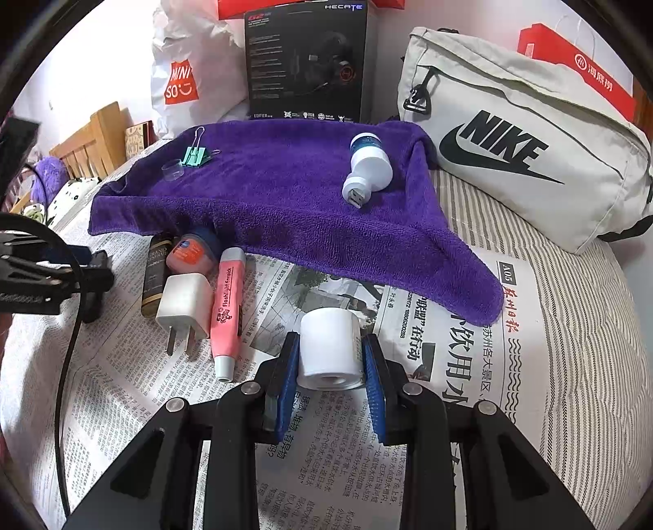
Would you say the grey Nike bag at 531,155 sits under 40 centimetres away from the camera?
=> yes
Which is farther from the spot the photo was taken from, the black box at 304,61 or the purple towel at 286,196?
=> the black box
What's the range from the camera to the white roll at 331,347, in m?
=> approx. 0.099 metres
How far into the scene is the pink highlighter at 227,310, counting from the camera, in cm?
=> approx. 12.6 centimetres
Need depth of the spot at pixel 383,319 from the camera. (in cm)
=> approx. 13.8 centimetres
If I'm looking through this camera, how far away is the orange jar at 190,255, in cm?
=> approx. 14.3 centimetres
